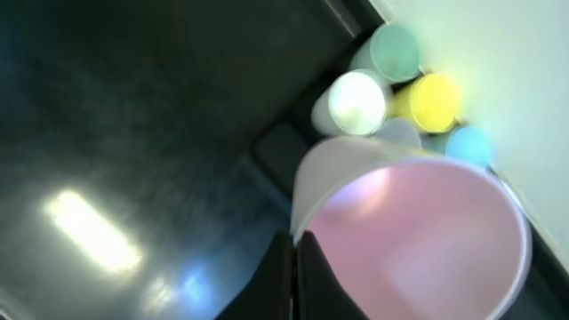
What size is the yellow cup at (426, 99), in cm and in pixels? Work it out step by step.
Real size ≈ 7.6 cm
Edge pixels: (404, 88), (455, 114)
Size in the image = √((455 - 404)² + (114 - 88)²) = 57 px
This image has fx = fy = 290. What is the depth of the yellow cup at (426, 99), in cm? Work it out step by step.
Depth = focal length · real size / size in the image = 290 · 7.6 / 57 = 38.7 cm
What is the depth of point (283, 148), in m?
0.392
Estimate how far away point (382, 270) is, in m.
0.142
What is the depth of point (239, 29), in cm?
38.4
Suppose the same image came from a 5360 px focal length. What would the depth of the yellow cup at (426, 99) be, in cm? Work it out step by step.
Depth = focal length · real size / size in the image = 5360 · 7.6 / 57 = 714.7 cm
